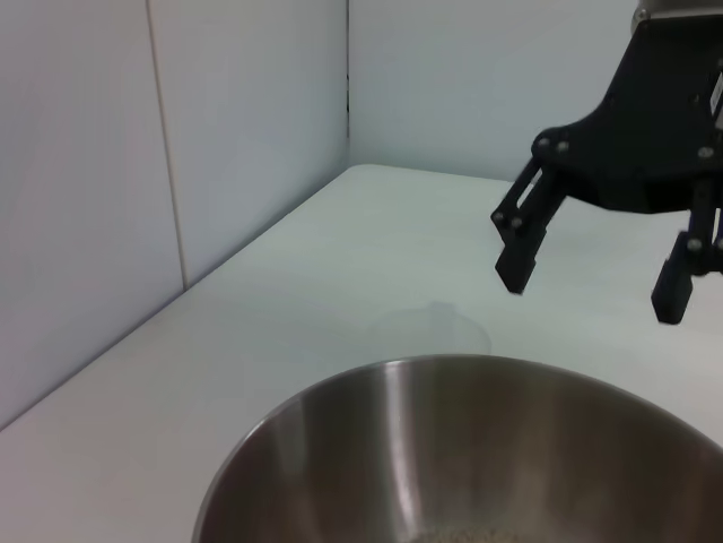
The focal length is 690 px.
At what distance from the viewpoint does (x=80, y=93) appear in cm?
44.9

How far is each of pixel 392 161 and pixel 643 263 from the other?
0.371 meters

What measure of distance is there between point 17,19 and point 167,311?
251mm

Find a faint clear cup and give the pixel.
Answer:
(435, 330)

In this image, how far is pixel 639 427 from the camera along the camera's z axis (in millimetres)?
304

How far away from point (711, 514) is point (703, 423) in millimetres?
176

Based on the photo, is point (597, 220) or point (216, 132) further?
point (597, 220)

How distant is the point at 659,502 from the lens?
11.70 inches

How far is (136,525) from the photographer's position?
0.372m

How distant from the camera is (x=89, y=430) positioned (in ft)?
1.442

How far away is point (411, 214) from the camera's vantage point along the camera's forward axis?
75.1cm

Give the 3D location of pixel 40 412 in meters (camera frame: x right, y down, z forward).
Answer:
(-0.205, 0.090, 0.454)

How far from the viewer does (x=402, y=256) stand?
65.7 centimetres

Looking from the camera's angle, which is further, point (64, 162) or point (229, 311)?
point (229, 311)

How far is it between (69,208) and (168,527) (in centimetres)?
21.8

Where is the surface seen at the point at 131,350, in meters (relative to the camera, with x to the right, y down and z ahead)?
(-0.167, 0.057, 0.519)

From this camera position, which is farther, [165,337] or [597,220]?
[597,220]

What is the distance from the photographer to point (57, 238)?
45.4cm
